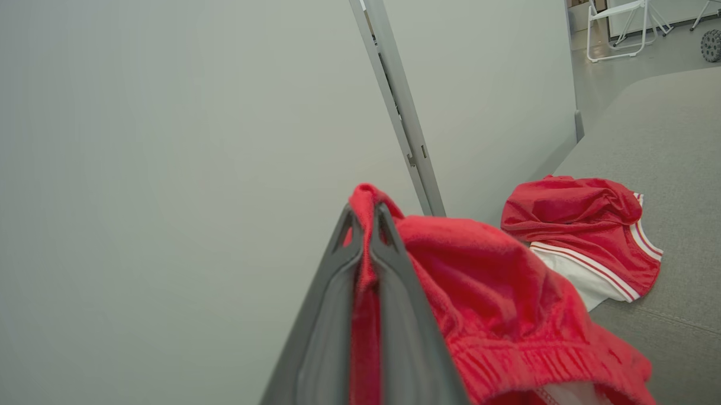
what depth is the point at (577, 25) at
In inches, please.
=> 124.6 inches
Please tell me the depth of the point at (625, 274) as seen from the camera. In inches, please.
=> 14.7 inches
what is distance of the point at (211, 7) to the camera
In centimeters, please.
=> 45.3 centimeters
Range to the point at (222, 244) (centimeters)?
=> 51.9 centimeters
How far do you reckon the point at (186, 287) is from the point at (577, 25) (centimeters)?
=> 438.6 centimeters
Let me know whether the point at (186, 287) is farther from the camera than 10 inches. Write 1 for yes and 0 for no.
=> 1
